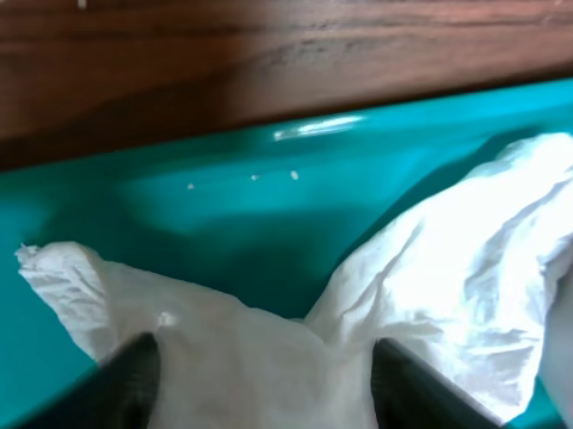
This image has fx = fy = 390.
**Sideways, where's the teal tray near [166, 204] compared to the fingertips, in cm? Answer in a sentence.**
To line the gripper up with the teal tray near [166, 204], it needs to move 2.7 cm to the left.

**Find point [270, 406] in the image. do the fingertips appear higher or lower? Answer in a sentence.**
In the image, the fingertips appear higher than point [270, 406].

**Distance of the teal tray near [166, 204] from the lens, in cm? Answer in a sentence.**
The z-distance from the camera to the teal tray near [166, 204] is 10.7 cm.

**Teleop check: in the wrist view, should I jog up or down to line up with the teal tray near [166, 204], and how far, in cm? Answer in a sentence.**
In the wrist camera image, the vertical offset of the teal tray near [166, 204] from the gripper's pointing line is 2.8 cm up.

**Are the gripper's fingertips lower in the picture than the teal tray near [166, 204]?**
Yes.

